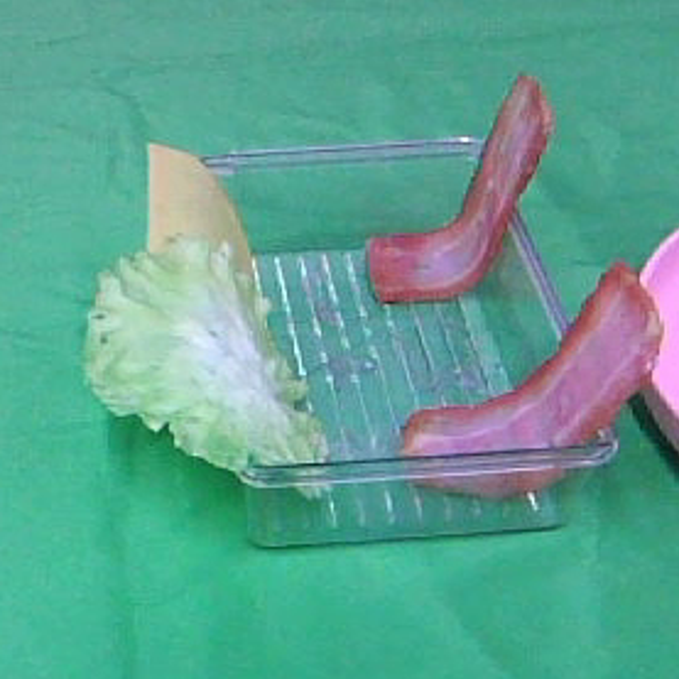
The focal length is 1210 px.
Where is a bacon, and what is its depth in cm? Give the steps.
Location: (437, 263)
Opposite edges: (388, 300), (553, 118)
Span in the image = sqrt((553 - 388)^2 + (300 - 118)^2) = 246 px
True span ≈ 10.2 cm
Distance from the camera = focal length * true span / span in the image = 1210 * 10.2 / 246 = 50.2 cm
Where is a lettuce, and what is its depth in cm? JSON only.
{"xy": [180, 354], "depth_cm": 43.6}
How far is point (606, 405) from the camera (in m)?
0.418
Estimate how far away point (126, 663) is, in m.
0.417
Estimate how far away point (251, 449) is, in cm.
41.4
